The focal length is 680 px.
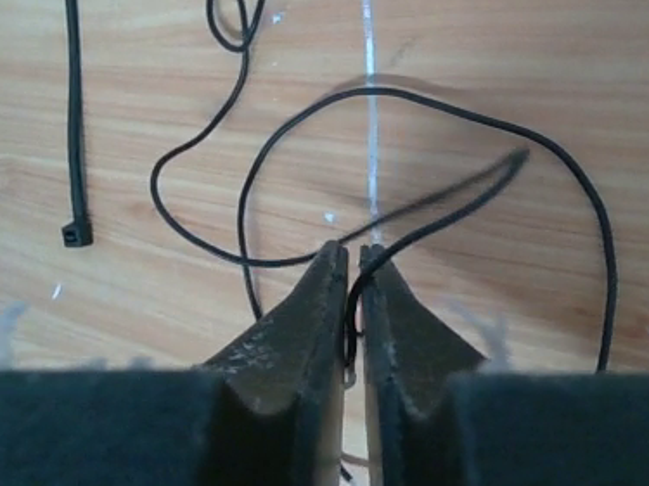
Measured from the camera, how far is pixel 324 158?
0.553 ft

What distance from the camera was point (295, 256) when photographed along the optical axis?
0.584 ft

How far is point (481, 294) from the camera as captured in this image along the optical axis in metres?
0.150

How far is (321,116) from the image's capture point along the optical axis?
0.549 feet

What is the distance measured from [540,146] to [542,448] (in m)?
0.115

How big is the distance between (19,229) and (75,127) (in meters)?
0.050

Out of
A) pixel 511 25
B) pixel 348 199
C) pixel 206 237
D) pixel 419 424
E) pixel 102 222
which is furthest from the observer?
pixel 102 222

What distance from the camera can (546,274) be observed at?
142 millimetres

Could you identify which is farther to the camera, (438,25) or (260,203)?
(260,203)

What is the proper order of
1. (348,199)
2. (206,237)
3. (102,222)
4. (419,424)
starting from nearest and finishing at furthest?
(419,424), (348,199), (206,237), (102,222)

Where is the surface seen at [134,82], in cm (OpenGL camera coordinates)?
(-5.8, 4.9, -20.3)

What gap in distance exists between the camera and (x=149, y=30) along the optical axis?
7.73 inches

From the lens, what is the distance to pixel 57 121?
0.738 feet

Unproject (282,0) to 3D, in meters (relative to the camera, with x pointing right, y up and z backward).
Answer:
(-0.011, 0.063, -0.169)

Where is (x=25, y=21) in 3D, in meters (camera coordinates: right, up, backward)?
(-0.103, 0.076, -0.229)

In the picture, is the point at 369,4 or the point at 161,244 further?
the point at 161,244

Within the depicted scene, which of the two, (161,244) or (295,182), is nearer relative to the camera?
(295,182)

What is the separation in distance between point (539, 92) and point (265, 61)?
73mm

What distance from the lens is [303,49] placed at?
16.8 centimetres

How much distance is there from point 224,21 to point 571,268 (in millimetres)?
111

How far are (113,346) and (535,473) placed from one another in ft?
0.677

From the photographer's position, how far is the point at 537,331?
0.145 meters

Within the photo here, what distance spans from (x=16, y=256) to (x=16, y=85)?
6.1cm
